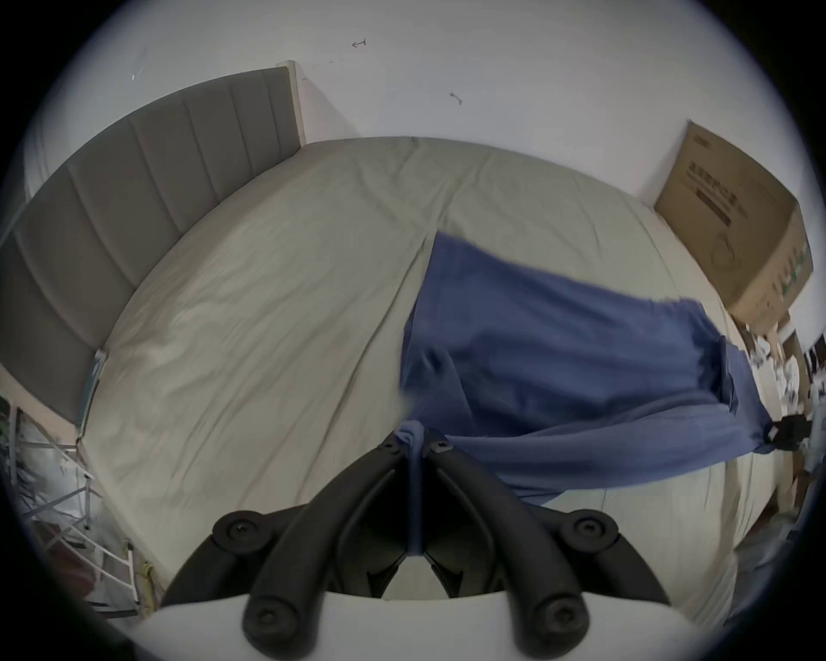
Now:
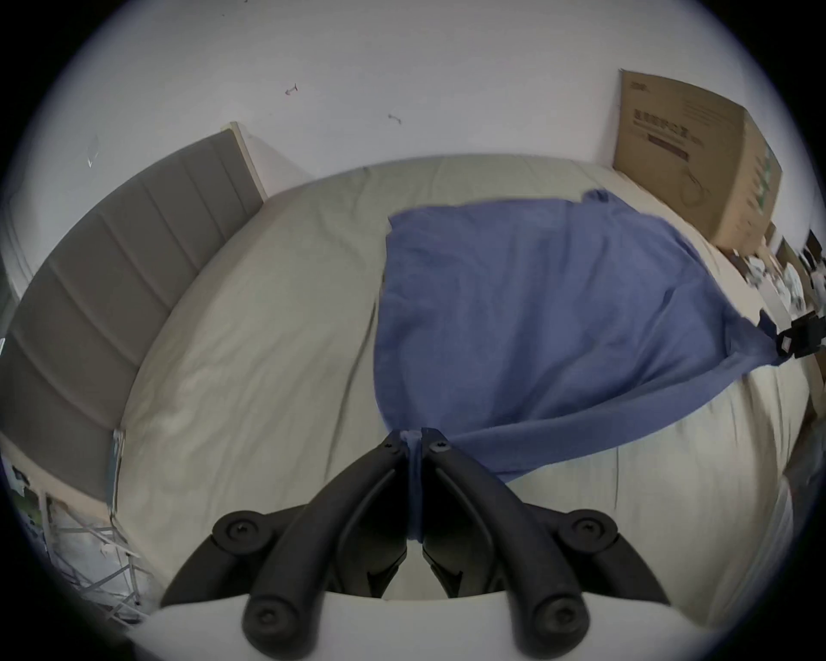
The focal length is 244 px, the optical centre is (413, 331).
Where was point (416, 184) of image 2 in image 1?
[464, 167]
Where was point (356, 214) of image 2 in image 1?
[399, 180]
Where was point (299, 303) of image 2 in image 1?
[323, 255]
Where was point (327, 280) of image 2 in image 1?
[358, 239]
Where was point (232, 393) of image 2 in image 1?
[232, 335]
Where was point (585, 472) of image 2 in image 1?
[576, 494]
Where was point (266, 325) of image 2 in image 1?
[284, 270]
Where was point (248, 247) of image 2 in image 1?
[277, 187]
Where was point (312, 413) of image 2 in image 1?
[318, 376]
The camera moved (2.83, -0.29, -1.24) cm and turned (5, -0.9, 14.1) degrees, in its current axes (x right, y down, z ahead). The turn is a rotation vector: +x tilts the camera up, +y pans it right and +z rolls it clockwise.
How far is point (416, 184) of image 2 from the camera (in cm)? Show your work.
In image 1: (464, 167)
Lens distortion: too large to triangulate
Depth ≈ 52.3 cm
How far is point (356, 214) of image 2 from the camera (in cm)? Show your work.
In image 1: (399, 180)
Lens distortion: too large to triangulate
Depth ≈ 45.6 cm
